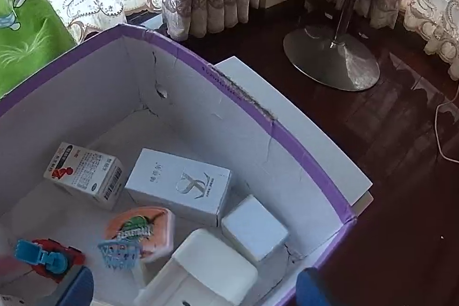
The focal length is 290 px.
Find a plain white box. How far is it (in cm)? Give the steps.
Location: (192, 188)
Opposite edges: (131, 172), (225, 200)
Size in the image = √((225 - 131)² + (200 - 172)²) = 98 px
Actual size ≈ 8.5 cm
Distance from the camera = focal length × actual size / size in the image = 290 × 8.5 / 98 = 25.2 cm
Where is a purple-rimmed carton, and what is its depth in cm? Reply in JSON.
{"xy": [127, 91], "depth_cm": 28.5}
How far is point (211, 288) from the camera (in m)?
0.21
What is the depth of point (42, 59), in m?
0.23
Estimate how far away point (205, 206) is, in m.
0.23
